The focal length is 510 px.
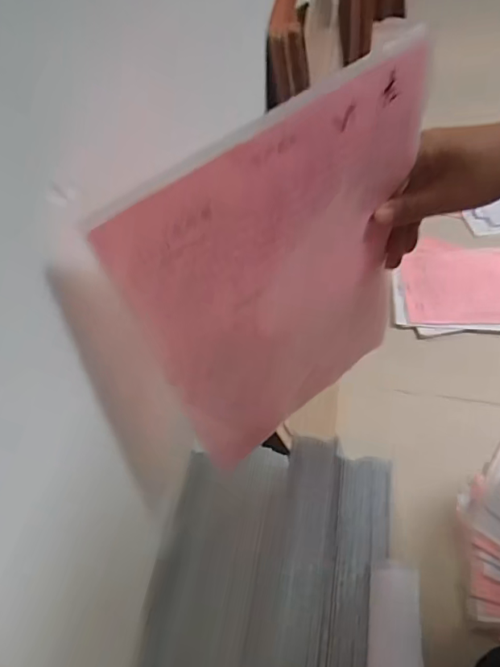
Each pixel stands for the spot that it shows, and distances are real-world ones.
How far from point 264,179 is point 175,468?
0.23m

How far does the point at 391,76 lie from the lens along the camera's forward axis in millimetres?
267

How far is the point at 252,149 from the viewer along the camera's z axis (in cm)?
24.1

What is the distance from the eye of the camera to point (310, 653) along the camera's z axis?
15.59 inches

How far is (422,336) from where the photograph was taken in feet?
3.73

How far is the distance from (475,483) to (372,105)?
33.45 inches

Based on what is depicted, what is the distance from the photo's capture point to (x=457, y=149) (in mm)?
337

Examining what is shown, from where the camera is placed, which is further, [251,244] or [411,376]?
[411,376]

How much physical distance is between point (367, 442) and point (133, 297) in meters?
0.87

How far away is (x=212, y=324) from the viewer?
0.971 feet

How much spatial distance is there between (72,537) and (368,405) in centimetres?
62.2

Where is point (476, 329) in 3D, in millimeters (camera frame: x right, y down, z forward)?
(519, -9, 1152)

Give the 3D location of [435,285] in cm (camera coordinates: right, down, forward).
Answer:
(44.5, -11.5, 120.7)

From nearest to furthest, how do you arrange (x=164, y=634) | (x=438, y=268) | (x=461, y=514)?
(x=164, y=634), (x=461, y=514), (x=438, y=268)

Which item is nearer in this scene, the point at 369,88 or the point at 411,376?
the point at 369,88

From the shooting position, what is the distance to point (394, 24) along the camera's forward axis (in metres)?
1.95

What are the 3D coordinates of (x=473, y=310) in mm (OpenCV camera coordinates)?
(546, -57, 1228)

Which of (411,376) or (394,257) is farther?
(411,376)

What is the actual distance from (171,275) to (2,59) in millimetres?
1034

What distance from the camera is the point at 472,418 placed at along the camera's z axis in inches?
41.47

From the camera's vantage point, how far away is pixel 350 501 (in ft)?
1.56

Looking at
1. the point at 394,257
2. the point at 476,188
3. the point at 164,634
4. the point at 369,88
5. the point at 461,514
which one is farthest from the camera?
the point at 461,514

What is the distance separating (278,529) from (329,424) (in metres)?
0.53
